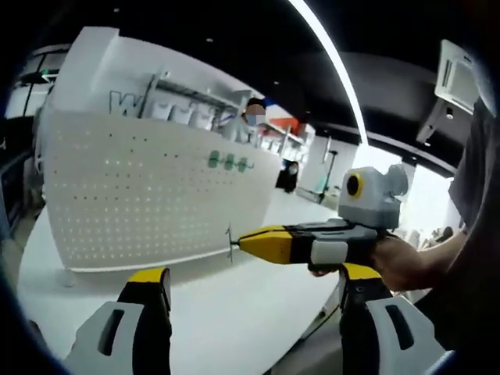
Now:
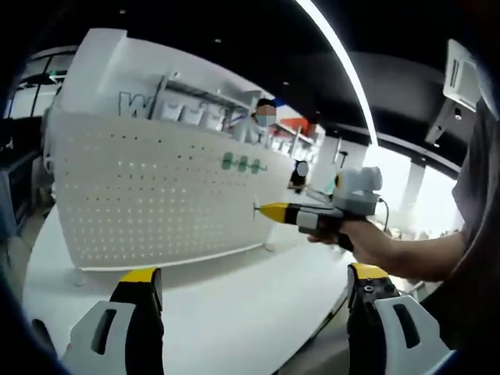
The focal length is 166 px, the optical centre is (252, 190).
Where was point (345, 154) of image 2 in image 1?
[335, 153]
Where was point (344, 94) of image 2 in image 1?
[335, 94]
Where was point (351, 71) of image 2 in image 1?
[342, 71]
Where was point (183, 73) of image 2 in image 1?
[173, 72]
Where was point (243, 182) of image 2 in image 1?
[230, 180]
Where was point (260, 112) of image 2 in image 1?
[250, 111]
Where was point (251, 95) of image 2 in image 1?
[241, 95]
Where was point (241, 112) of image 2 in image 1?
[231, 112]
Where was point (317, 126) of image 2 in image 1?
[307, 125]
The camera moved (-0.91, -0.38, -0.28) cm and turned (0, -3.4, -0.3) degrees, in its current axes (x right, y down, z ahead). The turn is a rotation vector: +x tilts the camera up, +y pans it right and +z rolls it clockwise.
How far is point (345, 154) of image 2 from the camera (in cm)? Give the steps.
Same point in image 1: (335, 153)
Lens distortion: too large to triangulate
Depth by eye ~ 198.4 cm
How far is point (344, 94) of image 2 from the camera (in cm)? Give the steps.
Same point in image 1: (335, 94)
Lens distortion: too large to triangulate
Depth by eye ~ 269.1 cm
